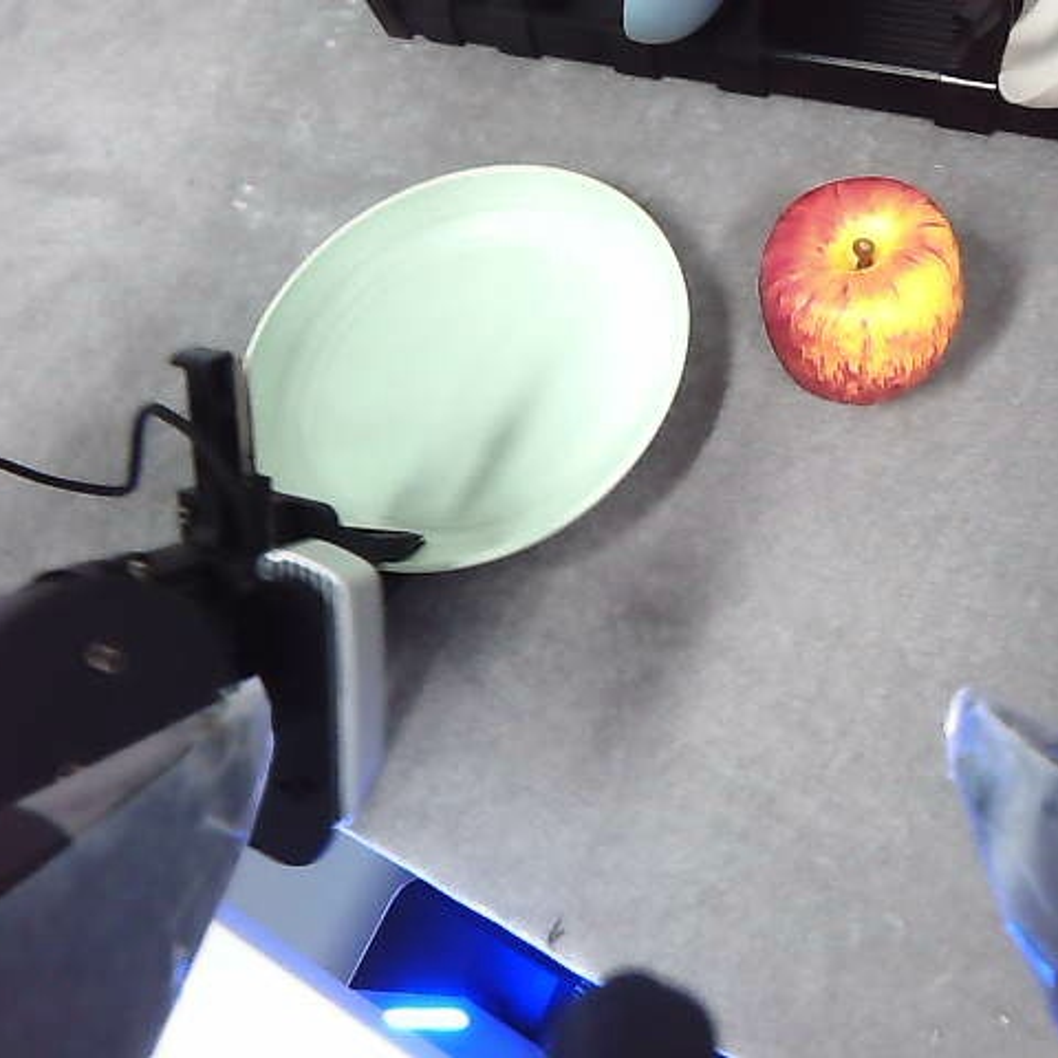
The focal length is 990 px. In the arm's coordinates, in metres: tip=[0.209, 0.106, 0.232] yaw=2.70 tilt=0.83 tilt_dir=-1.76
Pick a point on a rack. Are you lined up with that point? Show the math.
Rack: at (904, 56)
Spot straight below the gripper: (791, 875)
Error right in the image ≈ 0.070 m
Error up in the image ≈ 0.315 m
Image right, in the arm's axes = (cos(yaw), sin(yaw)) = (cos(2.70), sin(2.70)) = (-0.904, 0.427)
Image up, in the arm's axes = (-sin(yaw), cos(yaw)) = (-0.427, -0.904)
Move = error right × image right + error up × image up = 0.070 × (-0.904, 0.427) + 0.315 × (-0.427, -0.904) = (-0.198, -0.255) m
New position = tip + move = (0.209, 0.106) + (-0.198, -0.255) = (0.011, -0.149) m
Length of the move = √((-0.198)² + (-0.255)²) = 0.323 m
Lined up (within 0.02 m)? 0.323 ≥ 0.02, so no
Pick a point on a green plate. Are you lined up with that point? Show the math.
Green plate: at (463, 369)
Spot straight below the gripper: (791, 875)
Error right in the image ≈ -0.131 m
Error up in the image ≈ 0.216 m
Image right, in the arm's axes = (cos(yaw), sin(yaw)) = (cos(2.70), sin(2.70)) = (-0.904, 0.427)
Image up, in the arm's axes = (-sin(yaw), cos(yaw)) = (-0.427, -0.904)
Move = error right × image right + error up × image up = -0.131 × (-0.904, 0.427) + 0.216 × (-0.427, -0.904) = (0.026, -0.251) m
New position = tip + move = (0.209, 0.106) + (0.026, -0.251) = (0.235, -0.145) m
Length of the move = √(0.026² + (-0.251)²) = 0.252 m
Lined up (within 0.02 m)? 0.252 ≥ 0.02, so no
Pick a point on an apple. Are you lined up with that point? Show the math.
Apple: at (860, 263)
Spot straight below the gripper: (791, 875)
Error right in the image ≈ 0.043 m
Error up in the image ≈ 0.190 m
Image right, in the arm's axes = (cos(yaw), sin(yaw)) = (cos(2.70), sin(2.70)) = (-0.904, 0.427)
Image up, in the arm's axes = (-sin(yaw), cos(yaw)) = (-0.427, -0.904)
Move = error right × image right + error up × image up = 0.043 × (-0.904, 0.427) + 0.190 × (-0.427, -0.904) = (-0.120, -0.153) m
New position = tip + move = (0.209, 0.106) + (-0.120, -0.153) = (0.089, -0.047) m
Length of the move = √((-0.120)² + (-0.153)²) = 0.194 m
Lined up (within 0.02 m)? 0.194 ≥ 0.02, so no
